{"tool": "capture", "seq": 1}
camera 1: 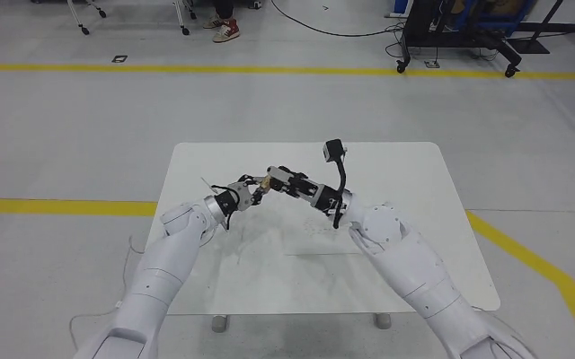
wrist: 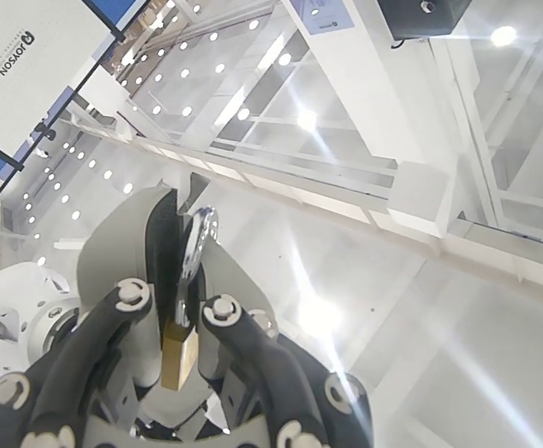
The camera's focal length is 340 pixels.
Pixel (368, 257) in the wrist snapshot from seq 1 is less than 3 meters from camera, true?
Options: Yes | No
No
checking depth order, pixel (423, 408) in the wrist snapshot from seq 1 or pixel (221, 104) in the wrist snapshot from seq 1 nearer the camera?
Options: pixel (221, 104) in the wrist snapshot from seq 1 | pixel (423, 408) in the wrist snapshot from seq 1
pixel (423, 408) in the wrist snapshot from seq 1
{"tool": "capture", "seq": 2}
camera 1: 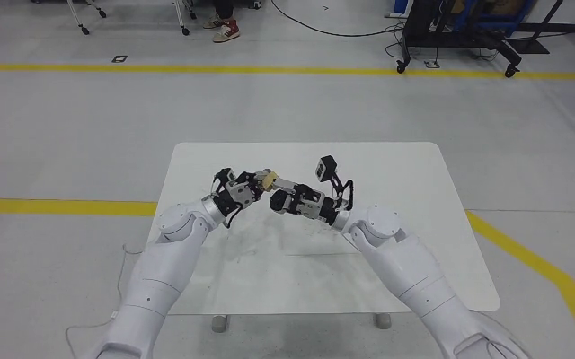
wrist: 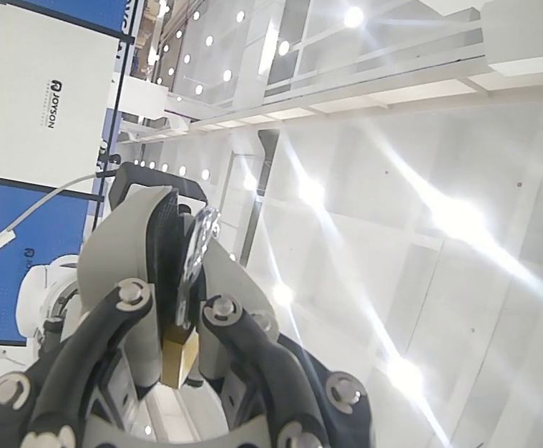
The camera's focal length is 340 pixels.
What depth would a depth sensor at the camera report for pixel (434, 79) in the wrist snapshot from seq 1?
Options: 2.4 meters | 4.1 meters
4.1 meters
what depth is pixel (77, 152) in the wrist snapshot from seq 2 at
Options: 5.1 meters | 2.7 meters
2.7 meters
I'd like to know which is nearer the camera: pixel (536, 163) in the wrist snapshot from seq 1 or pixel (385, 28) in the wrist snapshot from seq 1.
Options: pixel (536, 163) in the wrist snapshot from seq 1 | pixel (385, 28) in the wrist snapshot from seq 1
pixel (385, 28) in the wrist snapshot from seq 1
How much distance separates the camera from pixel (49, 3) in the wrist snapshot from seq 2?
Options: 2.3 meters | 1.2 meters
2.3 meters
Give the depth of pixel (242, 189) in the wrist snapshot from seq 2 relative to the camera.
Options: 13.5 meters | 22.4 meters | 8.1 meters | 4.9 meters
8.1 meters
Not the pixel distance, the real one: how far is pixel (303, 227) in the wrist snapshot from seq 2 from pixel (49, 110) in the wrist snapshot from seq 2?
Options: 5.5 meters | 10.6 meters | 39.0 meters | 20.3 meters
5.5 meters
